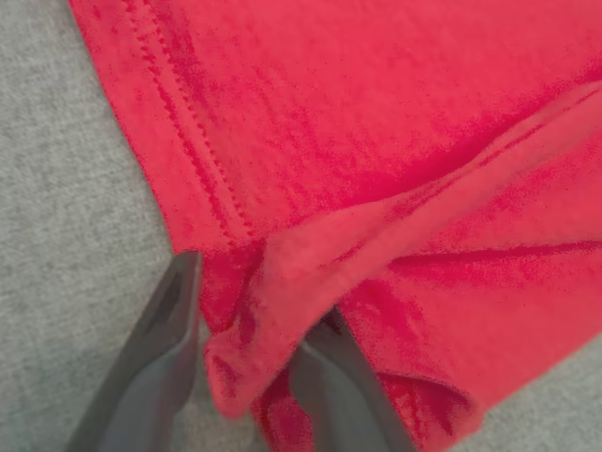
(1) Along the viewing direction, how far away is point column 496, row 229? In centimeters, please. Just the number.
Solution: 12.3
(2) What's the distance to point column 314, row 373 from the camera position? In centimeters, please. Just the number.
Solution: 7.9
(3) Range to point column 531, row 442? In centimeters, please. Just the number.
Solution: 11.8
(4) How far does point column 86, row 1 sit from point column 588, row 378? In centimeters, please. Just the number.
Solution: 15.3
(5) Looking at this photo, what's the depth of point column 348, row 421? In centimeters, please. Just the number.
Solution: 7.1
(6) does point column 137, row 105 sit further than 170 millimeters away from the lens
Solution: no
